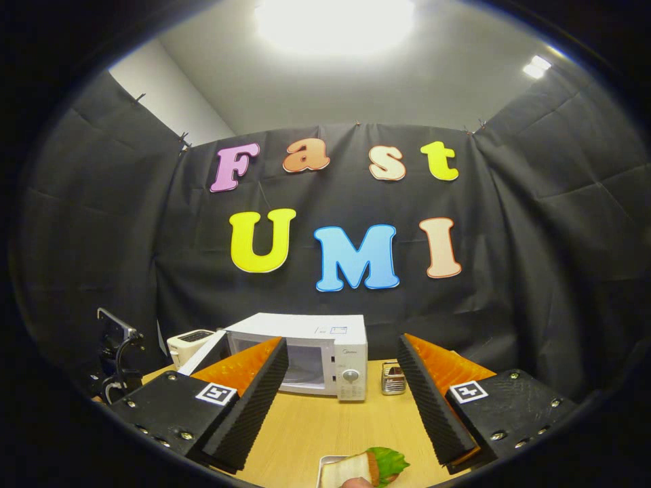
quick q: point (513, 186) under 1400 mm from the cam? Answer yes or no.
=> yes
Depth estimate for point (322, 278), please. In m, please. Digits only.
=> 0.881
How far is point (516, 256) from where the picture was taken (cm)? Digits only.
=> 65.1
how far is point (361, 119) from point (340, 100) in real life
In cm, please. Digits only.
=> 37.5
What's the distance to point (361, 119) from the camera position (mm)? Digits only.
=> 2046
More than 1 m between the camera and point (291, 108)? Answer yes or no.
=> yes
